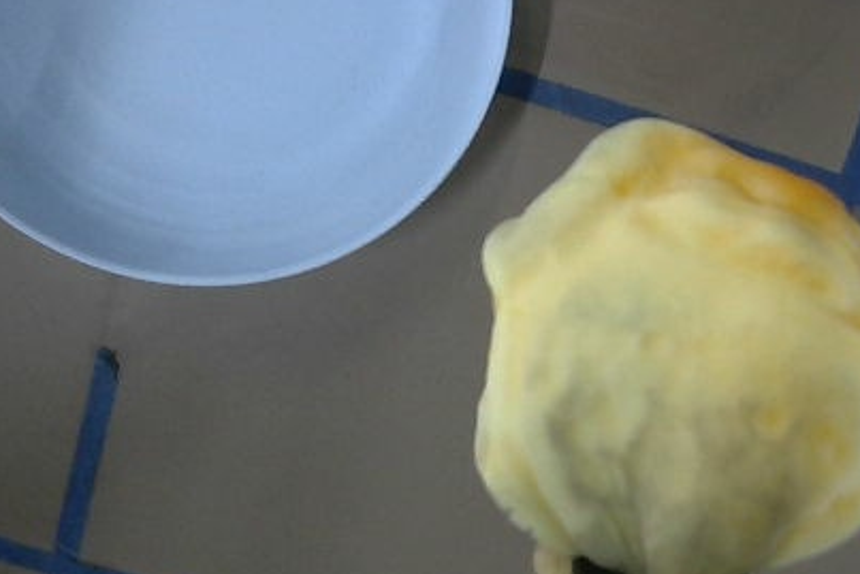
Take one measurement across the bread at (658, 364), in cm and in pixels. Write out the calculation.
True size ≈ 7.5 cm
Endpoints: (523, 214), (825, 551)
Size in the image = √((825 - 523)² + (551 - 214)²) = 453 px
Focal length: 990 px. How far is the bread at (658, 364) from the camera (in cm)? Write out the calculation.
Depth = focal length · true size / size in the image = 990 · 7.5 / 453 = 16.4 cm
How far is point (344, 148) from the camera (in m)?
0.360
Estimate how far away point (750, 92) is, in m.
0.361
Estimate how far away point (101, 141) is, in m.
0.360
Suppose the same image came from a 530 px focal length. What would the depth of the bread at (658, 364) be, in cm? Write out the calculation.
Depth = focal length · true size / size in the image = 530 · 7.5 / 453 = 8.8 cm
